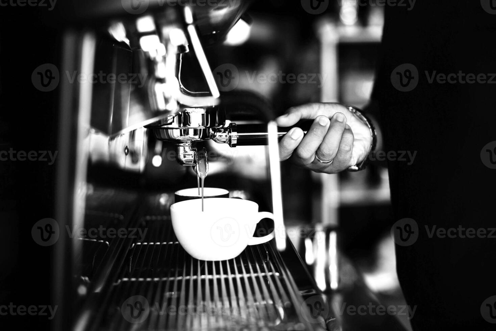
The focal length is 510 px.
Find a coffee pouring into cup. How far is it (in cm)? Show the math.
Location: (217, 226)
Edges: (172, 226), (273, 231)
Size in pixels = √((273 − 172)² + (231 − 226)²) = 101 px
True size ≈ 10.8 cm
Distance = focal length × true size ÷ size in pixels = 510 × 10.8 ÷ 101 = 54.5 cm
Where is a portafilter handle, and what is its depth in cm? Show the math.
Location: (253, 132)
Edges: (213, 137), (311, 126)
Size in pixels = √((311 − 213)² + (137 − 126)²) = 99 px
True size ≈ 11.9 cm
Distance = focal length × true size ÷ size in pixels = 510 × 11.9 ÷ 99 = 61.3 cm
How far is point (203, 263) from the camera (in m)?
0.55
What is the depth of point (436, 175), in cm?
78.9
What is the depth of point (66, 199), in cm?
43.4
